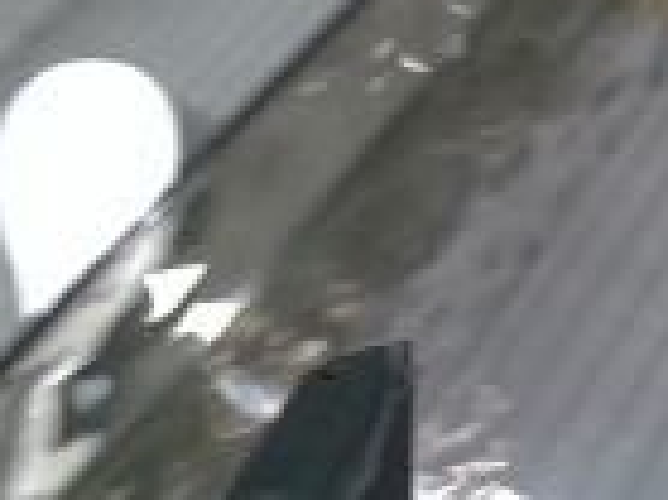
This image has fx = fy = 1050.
I want the depth gap: how far behind the spot at pixel column 103, row 487 is the spot at pixel column 603, row 74?
1: 5.6 cm 2: 9.0 cm
2
In terms of distance to the camera, which is greater: the spot at pixel column 526, row 64 or the spot at pixel column 127, row 468?
1: the spot at pixel column 526, row 64 2: the spot at pixel column 127, row 468
1
Tell me if the spot at pixel column 348, row 79 is beyond 40 cm from the camera.
1: Yes 2: No
2
Quick check: how far is the spot at pixel column 603, row 74 from the spot at pixel column 127, row 468?
1: 14.7 cm 2: 6.7 cm
1
Need depth of the spot at pixel column 617, row 430 from the camera.
1: 12.5 cm 2: 21.2 cm
2
Could you work out the distance between the spot at pixel column 526, row 64 and the spot at pixel column 617, row 430?
1: 5.3 cm 2: 11.7 cm 3: 7.8 cm 4: 17.3 cm
3
